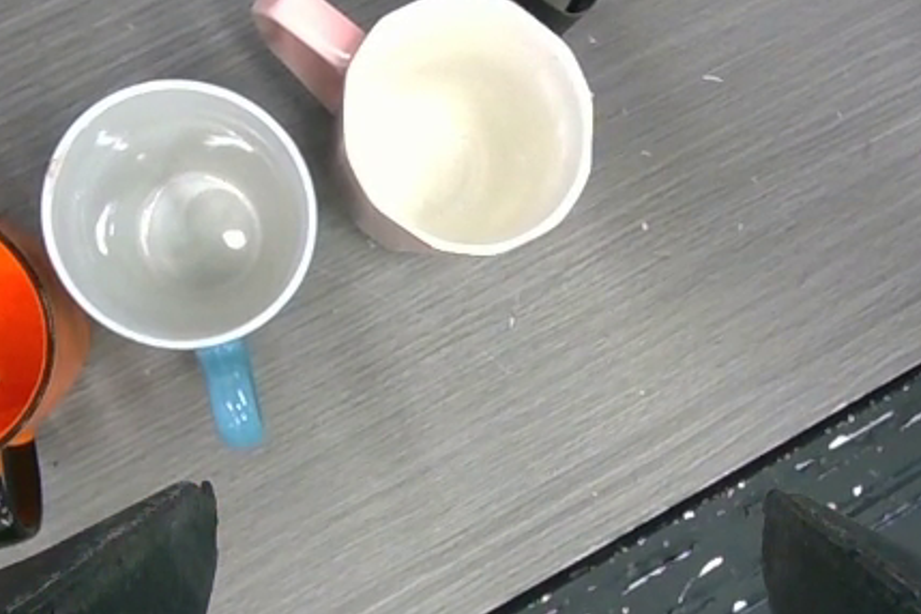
Suppose a light puff of air blows the pink cup at (454, 91) slightly toward the camera's right. Do the pink cup at (454, 91) and the light blue cup at (177, 187) end up further apart or closer together?
Answer: Further apart
Does moving the pink cup at (454, 91) leftward, as the camera sees it, eat into the gap between it and the light blue cup at (177, 187)?
Answer: Yes
